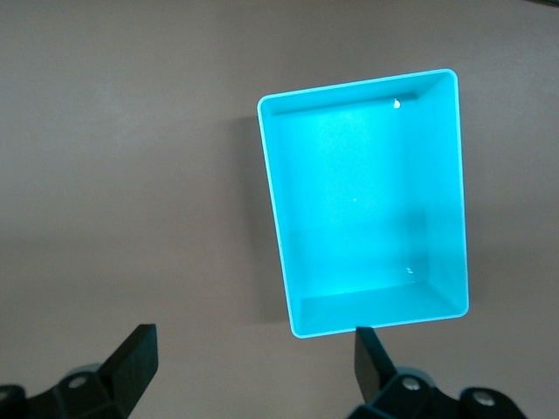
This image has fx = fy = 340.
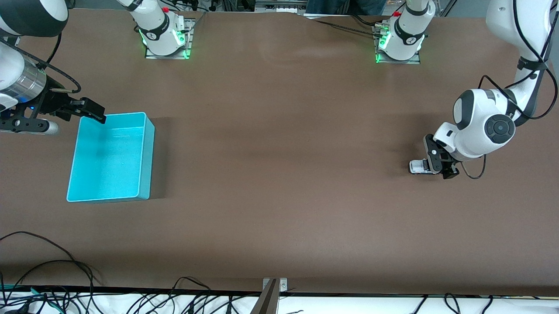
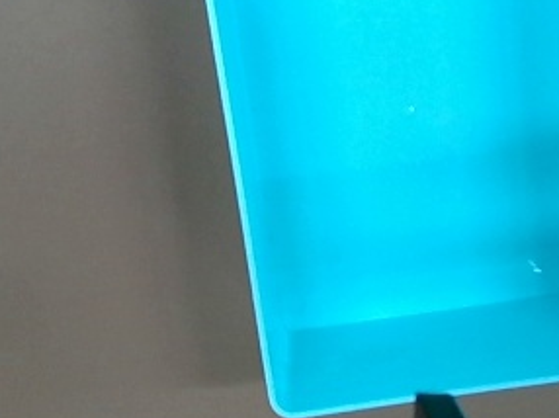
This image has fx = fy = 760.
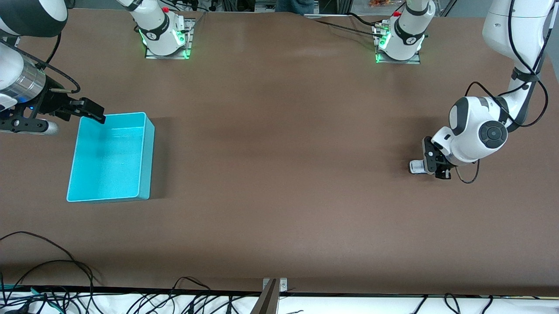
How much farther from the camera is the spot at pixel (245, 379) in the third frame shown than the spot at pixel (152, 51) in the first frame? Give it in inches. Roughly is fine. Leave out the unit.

3

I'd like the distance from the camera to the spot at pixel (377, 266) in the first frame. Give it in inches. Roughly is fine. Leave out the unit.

21

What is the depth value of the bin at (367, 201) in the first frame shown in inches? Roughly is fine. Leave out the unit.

20

